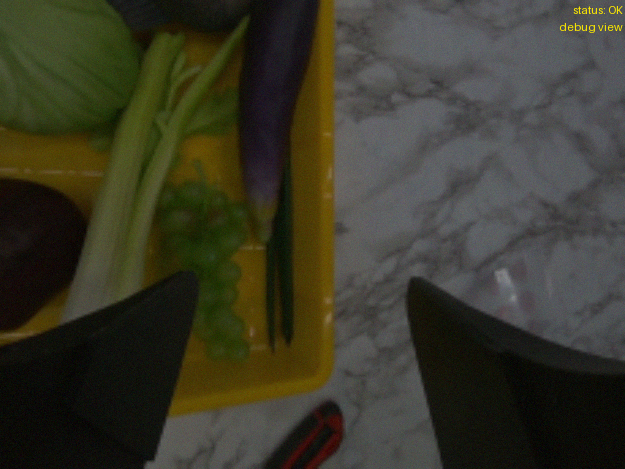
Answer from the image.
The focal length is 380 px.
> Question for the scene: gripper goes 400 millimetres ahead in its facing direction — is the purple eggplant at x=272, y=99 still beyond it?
no
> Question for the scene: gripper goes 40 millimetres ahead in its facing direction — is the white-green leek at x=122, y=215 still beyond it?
yes
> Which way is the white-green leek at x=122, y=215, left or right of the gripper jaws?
left
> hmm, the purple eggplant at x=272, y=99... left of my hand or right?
left
